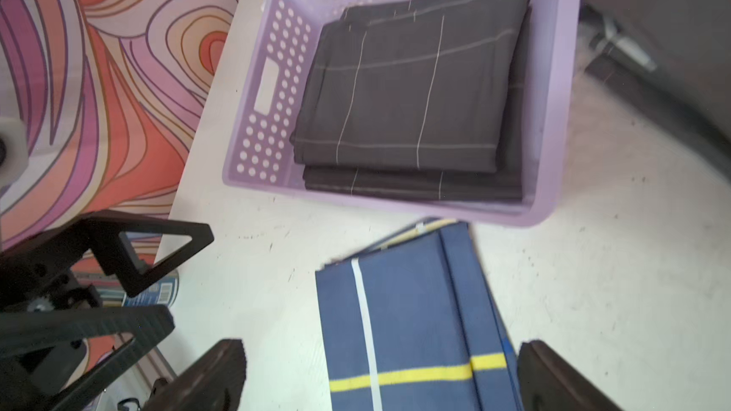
If we only count the gripper's forward direction, how far is the blue cloth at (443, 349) from the fingertips, in m? 0.100
In this picture, the blue cloth is left of the gripper or right? right
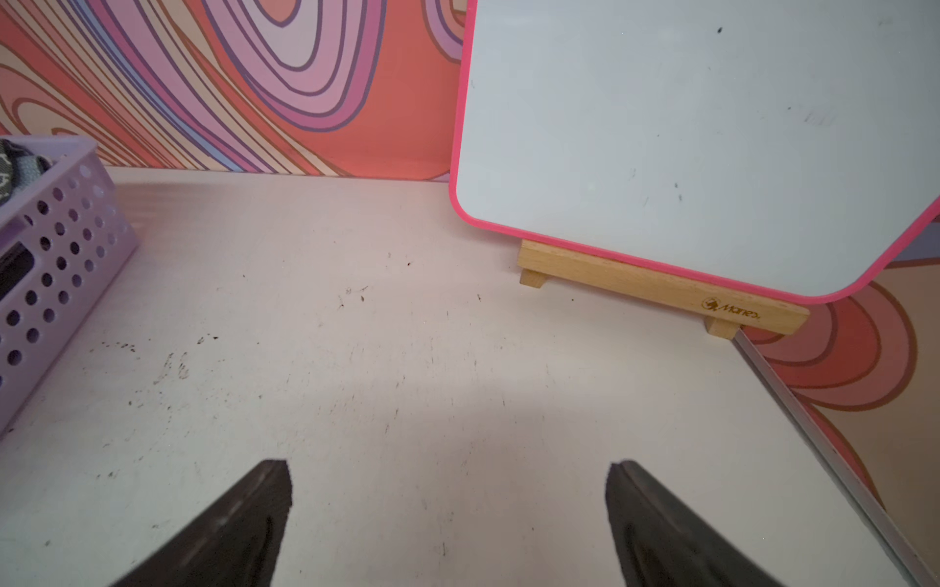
If we only count the gripper's forward direction, how far is the basket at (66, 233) from the fingertips, in m? 0.144
In this picture, the basket is left of the gripper or right? left
